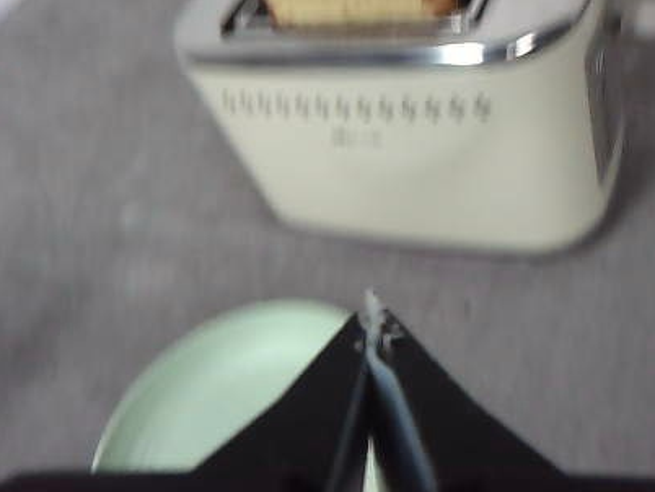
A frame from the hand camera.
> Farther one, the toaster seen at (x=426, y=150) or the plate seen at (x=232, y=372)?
the plate
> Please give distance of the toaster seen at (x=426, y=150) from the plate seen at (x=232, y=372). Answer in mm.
196 mm
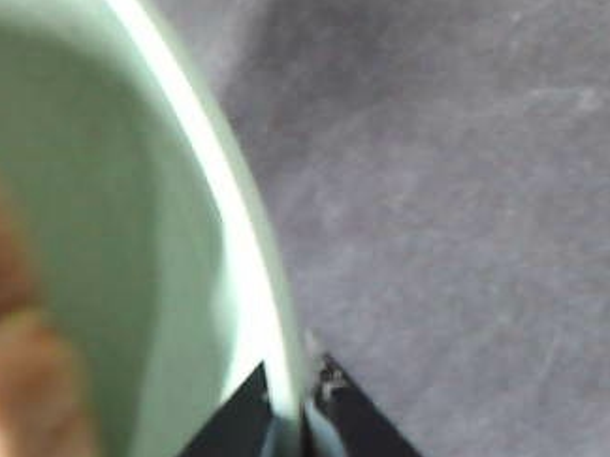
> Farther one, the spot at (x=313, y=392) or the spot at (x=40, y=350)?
the spot at (x=40, y=350)
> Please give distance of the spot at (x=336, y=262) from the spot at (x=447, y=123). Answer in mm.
62 mm
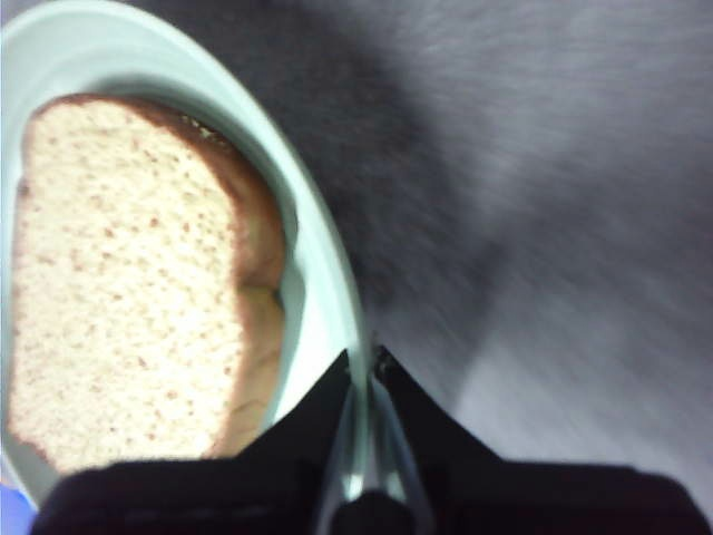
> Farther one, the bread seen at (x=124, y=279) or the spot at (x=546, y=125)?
the bread seen at (x=124, y=279)
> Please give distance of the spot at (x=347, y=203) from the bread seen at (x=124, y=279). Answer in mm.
76 mm
